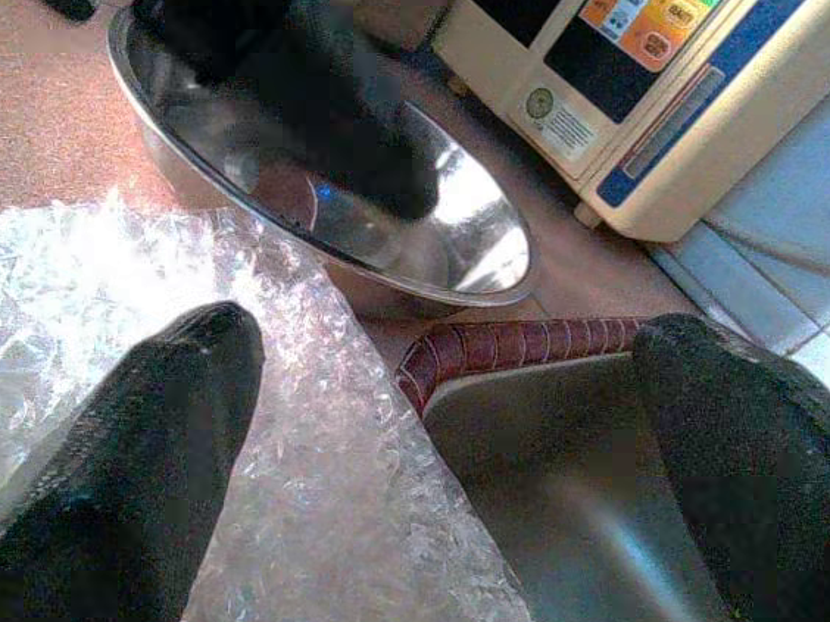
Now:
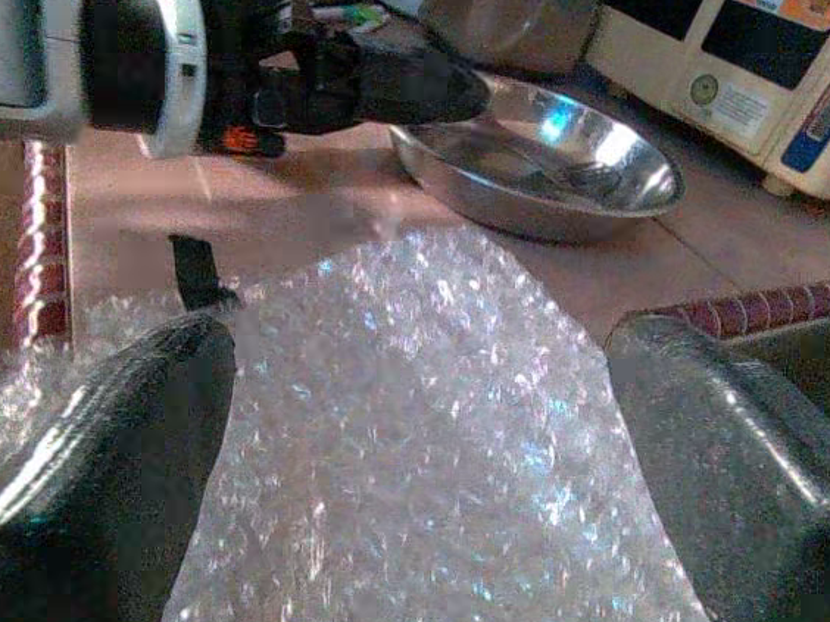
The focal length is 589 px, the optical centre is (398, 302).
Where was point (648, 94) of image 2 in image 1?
[486, 95]
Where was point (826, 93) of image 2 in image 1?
[646, 133]
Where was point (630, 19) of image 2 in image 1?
[481, 12]
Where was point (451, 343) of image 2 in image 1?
hidden
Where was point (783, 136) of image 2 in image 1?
[602, 167]
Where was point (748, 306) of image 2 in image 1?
[551, 332]
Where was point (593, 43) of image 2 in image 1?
[442, 27]
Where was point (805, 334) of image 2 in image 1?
[594, 367]
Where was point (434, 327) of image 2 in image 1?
hidden
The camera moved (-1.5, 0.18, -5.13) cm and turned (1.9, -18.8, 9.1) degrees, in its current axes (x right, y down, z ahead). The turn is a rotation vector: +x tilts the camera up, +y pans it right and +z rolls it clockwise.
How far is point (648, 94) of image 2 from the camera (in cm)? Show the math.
Same point in image 1: (486, 95)
Lens distortion: small
Without the rotation = (486, 95) rotated by (-1.9, 18.8, -9.1) degrees = (661, 69)
Parallax in y = 69 - 94 = -25 px
Pixels from centre = 69 - 302 = -233 px
Depth = (focal length * move down - pixels from centre * move ahead) / parallax = (589 * 0.18 - (-233) * (-5.13)) / (-25) = (106.02 - 1195.29) / (-25) = -1089.27 / (-25) = 43.6 cm
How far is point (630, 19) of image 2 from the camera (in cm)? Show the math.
Same point in image 1: (481, 12)
Lens distortion: small
Without the rotation = (481, 12) rotated by (-1.9, 18.8, -9.1) degrees = (639, -16)
Parallax in y = -16 - 19 = -35 px
Pixels from centre = -16 - 302 = -318 px
Depth = (focal length * move down - pixels from centre * move ahead) / parallax = (589 * 0.18 - (-318) * (-5.13)) / (-35) = (106.02 - 1631.34) / (-35) = -1525.32 / (-35) = 43.6 cm
